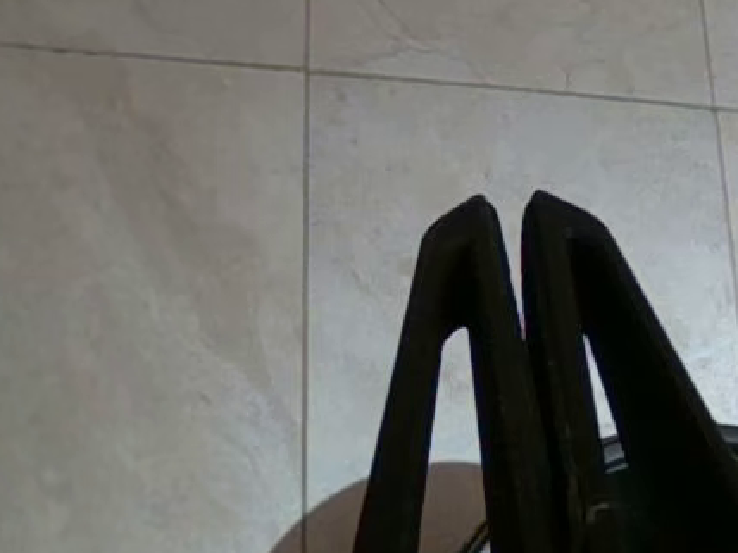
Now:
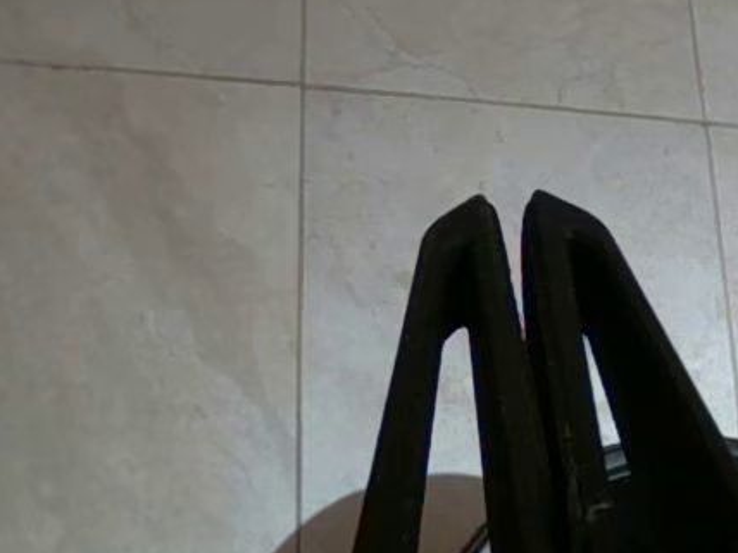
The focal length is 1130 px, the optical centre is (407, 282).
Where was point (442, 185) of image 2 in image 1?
[447, 171]
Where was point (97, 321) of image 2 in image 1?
[102, 307]
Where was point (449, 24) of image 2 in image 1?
[456, 9]
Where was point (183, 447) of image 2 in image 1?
[188, 434]
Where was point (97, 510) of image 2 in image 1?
[102, 497]
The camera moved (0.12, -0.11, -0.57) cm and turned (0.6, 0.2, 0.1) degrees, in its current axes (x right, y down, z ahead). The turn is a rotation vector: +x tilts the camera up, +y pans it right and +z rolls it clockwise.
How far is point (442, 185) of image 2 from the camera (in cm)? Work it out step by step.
In image 1: (447, 171)
Lens distortion: small
Corrected for the turn = (447, 171) rotated by (-0.6, -0.2, -0.1) degrees = (443, 183)
Parallax in y = 183 − 185 = -2 px, too small to triangulate
Depth by eye ≈ 79.7 cm
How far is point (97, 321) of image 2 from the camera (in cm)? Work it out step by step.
In image 1: (102, 307)
Lens distortion: small
Corrected for the turn = (102, 307) rotated by (-0.6, -0.2, -0.1) degrees = (98, 319)
Parallax in y = 319 − 321 = -2 px, too small to triangulate
Depth by eye ≈ 70.9 cm
